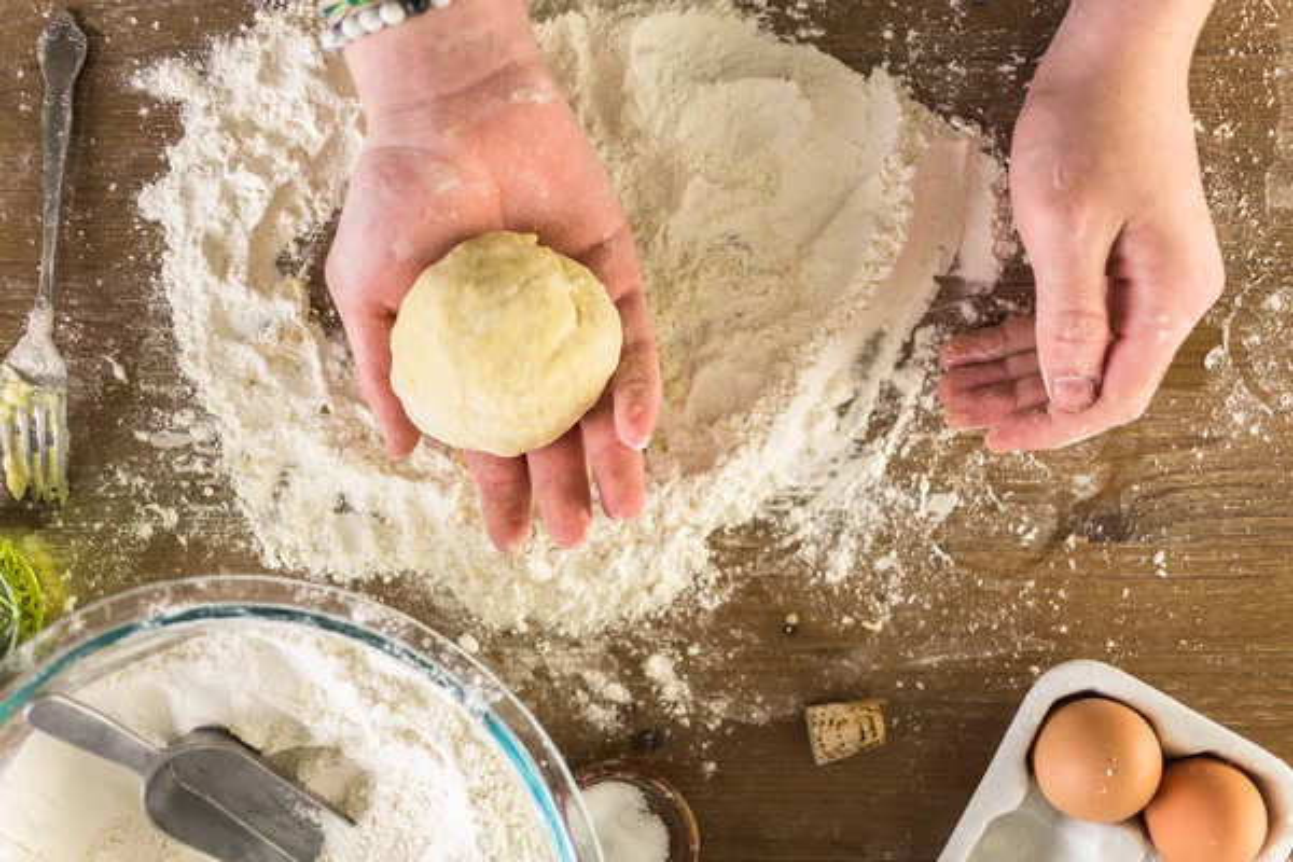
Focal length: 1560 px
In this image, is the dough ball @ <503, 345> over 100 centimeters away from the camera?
no

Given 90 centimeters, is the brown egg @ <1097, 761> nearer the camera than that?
yes

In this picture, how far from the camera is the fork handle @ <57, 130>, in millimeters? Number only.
612

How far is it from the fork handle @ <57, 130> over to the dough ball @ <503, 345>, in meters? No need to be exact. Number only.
0.22

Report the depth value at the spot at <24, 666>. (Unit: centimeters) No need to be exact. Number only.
54

